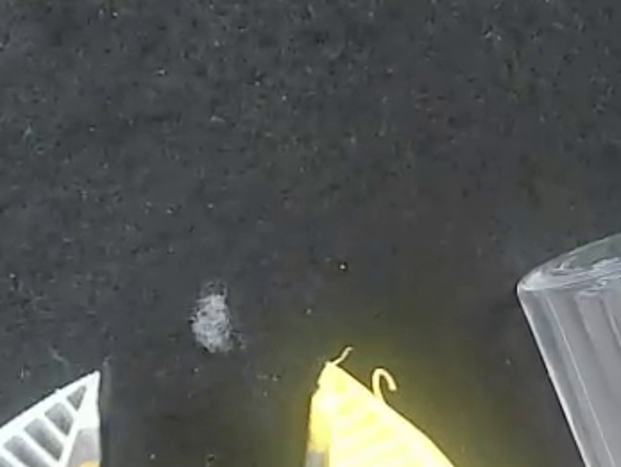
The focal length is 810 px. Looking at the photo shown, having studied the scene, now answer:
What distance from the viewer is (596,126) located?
0.721ft

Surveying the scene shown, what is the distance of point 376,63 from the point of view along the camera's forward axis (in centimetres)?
19.7

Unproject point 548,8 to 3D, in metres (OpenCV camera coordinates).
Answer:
(0.058, -0.056, 0.217)

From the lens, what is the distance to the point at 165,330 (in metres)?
0.17

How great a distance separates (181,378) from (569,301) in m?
0.09

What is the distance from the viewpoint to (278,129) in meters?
0.18

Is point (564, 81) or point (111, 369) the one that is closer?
point (111, 369)

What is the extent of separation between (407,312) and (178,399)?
58 millimetres

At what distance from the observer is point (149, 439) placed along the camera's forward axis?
0.17 metres

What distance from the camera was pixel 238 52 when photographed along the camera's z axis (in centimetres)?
18.3

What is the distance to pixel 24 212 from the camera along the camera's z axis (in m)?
0.16

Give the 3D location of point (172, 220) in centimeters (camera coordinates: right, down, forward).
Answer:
(-2.9, -0.3, 17.3)

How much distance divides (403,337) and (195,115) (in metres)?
0.07

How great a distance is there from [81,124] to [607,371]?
125 millimetres

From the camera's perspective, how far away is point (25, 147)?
0.16m

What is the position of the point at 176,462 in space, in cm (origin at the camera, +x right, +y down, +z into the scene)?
(-2.8, 4.9, 16.8)

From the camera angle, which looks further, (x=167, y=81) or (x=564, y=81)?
(x=564, y=81)

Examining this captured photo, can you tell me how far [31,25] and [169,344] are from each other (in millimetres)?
73

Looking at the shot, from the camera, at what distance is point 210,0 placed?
0.18 meters

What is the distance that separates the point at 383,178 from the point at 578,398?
0.07m
